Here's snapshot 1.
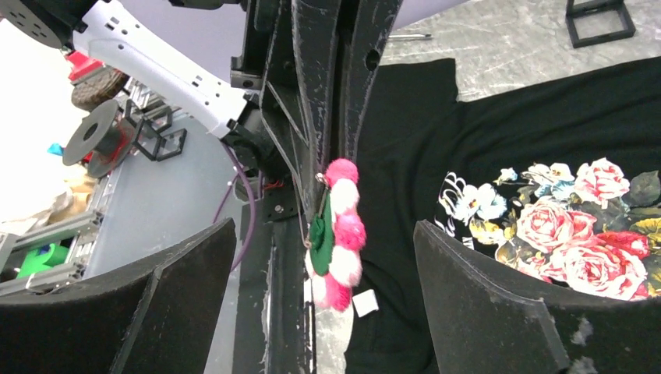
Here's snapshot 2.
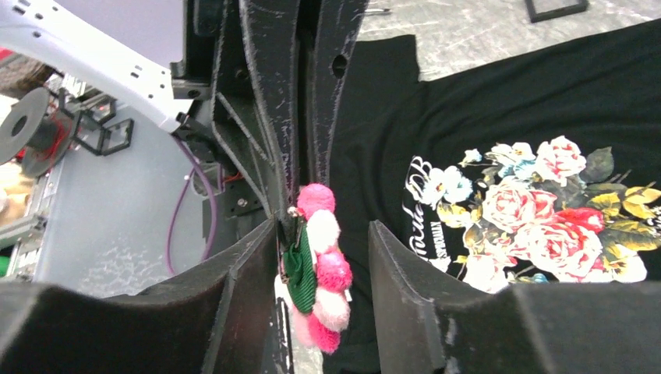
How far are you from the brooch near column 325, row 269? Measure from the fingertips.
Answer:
approx. 34mm
